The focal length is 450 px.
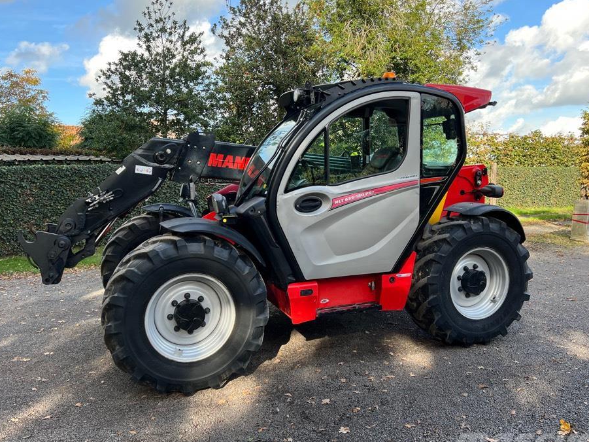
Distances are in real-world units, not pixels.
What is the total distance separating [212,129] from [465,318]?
10.9 meters

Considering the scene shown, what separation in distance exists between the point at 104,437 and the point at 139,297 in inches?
36.0

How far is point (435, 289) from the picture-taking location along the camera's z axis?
158 inches

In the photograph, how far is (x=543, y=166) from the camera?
751 inches

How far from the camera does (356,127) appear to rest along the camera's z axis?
396cm

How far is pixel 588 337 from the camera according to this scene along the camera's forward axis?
14.9 feet

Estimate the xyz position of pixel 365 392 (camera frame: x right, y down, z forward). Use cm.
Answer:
(54, 130, 340)

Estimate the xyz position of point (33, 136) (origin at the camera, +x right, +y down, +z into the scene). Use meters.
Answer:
(-9.04, -2.91, 15.32)

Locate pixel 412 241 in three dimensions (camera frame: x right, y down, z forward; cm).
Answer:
(106, 19, 407)

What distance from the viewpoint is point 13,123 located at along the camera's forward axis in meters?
15.2

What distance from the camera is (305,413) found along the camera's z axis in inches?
123

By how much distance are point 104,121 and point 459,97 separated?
12071mm

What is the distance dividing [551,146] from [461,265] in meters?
18.9

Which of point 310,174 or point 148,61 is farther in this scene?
point 148,61

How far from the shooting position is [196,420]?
9.95 ft

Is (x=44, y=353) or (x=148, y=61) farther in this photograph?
(x=148, y=61)

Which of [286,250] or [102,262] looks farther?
[102,262]

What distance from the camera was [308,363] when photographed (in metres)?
3.90

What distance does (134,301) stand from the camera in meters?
3.20

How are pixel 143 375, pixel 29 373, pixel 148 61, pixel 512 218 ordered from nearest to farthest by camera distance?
pixel 143 375, pixel 29 373, pixel 512 218, pixel 148 61

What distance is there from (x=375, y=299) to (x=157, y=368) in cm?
196

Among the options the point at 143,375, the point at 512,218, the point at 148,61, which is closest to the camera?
the point at 143,375

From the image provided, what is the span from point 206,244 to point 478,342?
2749 mm
